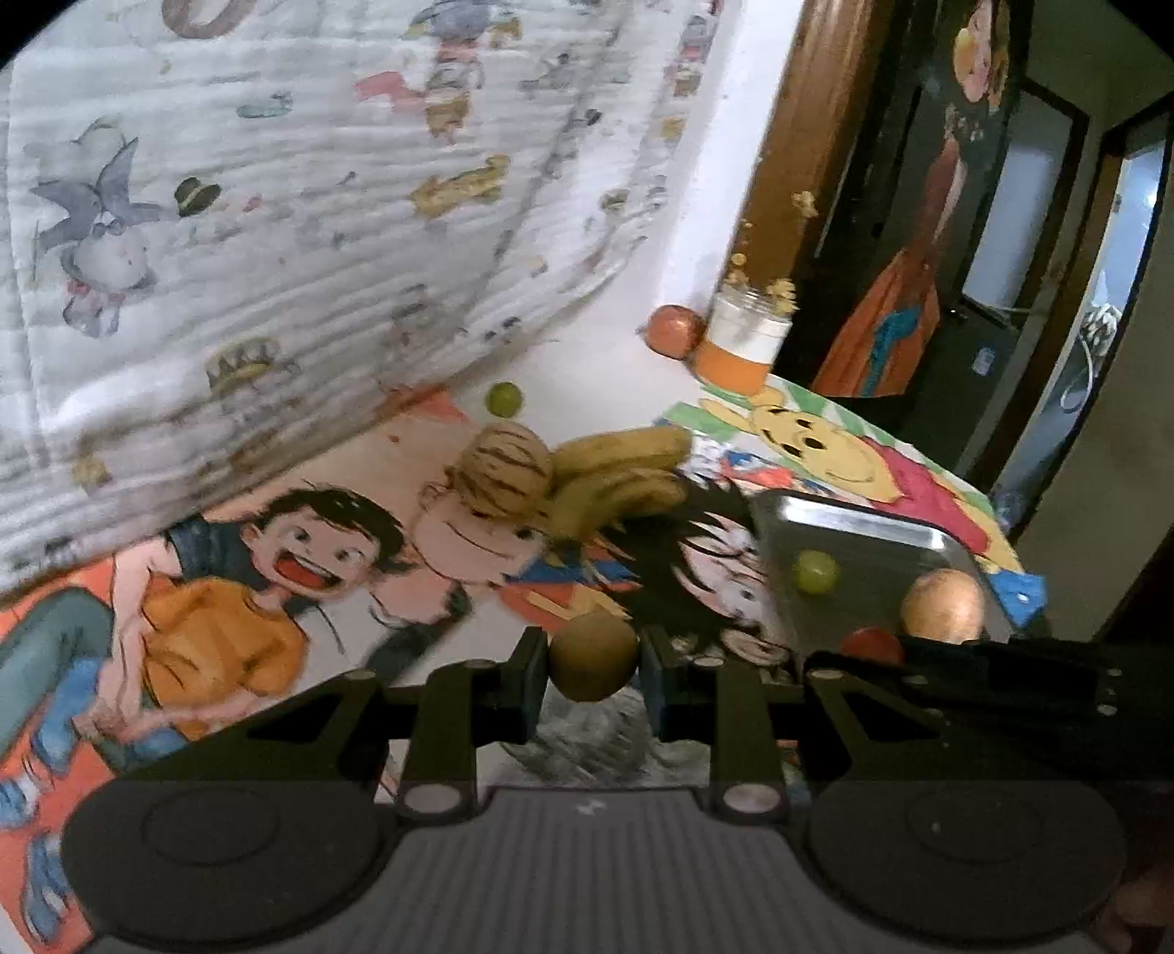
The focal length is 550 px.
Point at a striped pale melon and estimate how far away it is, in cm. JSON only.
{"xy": [503, 475], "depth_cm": 26.7}
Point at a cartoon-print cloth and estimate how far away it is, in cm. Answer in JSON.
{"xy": [266, 216], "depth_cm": 15.9}
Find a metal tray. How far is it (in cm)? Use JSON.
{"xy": [882, 551], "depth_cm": 36.7}
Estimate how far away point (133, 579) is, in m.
0.174
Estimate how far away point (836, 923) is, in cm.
3.6
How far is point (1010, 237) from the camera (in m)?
1.596
